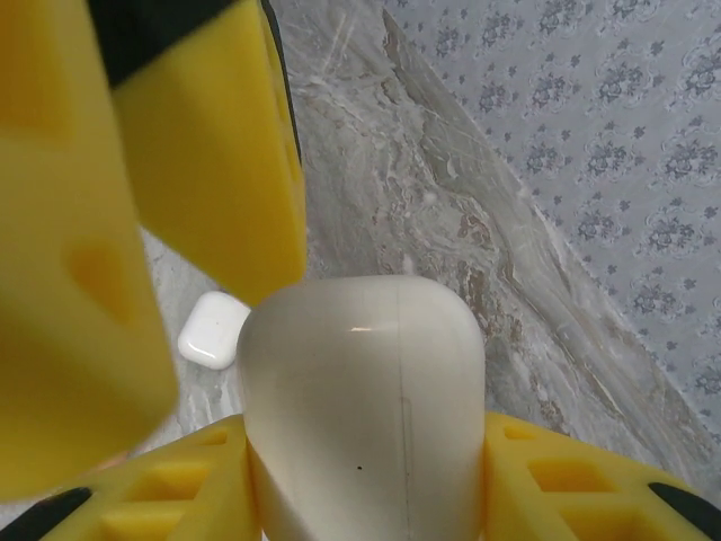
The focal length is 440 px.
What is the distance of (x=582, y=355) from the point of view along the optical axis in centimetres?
50.0

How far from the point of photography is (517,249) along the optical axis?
0.544 m

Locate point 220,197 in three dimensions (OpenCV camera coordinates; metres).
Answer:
(-0.025, -0.013, 0.076)

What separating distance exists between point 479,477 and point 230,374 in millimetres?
296

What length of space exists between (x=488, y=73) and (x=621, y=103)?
190mm

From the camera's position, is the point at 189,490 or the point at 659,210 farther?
the point at 659,210

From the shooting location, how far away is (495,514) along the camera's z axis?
0.223 feet

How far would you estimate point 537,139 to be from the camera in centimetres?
59.7

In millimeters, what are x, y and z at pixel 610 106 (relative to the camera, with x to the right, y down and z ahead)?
(292, -193, 516)

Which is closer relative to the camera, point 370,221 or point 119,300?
point 119,300

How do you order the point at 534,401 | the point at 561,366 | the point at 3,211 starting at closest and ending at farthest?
the point at 3,211, the point at 534,401, the point at 561,366

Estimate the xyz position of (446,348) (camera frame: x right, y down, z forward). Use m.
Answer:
(0.014, 0.013, 0.074)

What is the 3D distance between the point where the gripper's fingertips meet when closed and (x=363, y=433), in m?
0.023

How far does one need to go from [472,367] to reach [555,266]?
53.2cm

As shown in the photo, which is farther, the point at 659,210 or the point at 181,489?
the point at 659,210

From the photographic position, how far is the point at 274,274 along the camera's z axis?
9.2 cm

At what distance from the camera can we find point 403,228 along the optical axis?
0.486 meters

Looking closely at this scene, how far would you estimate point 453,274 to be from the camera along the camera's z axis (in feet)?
1.582

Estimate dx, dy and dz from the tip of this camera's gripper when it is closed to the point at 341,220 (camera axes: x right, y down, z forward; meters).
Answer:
(-0.023, -0.087, 0.364)

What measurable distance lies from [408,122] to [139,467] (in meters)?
0.567

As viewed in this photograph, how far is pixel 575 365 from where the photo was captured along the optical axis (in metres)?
0.487

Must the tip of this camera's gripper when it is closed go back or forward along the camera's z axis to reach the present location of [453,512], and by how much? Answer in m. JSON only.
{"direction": "back", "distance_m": 0.018}

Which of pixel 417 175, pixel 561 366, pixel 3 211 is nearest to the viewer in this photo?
pixel 3 211

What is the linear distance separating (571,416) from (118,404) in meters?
0.489

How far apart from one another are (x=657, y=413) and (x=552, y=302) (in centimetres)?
17.1

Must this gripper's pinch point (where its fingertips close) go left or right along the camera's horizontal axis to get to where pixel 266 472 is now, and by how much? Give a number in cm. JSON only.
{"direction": "left", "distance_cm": 1.8}

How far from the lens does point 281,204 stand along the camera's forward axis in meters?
0.080
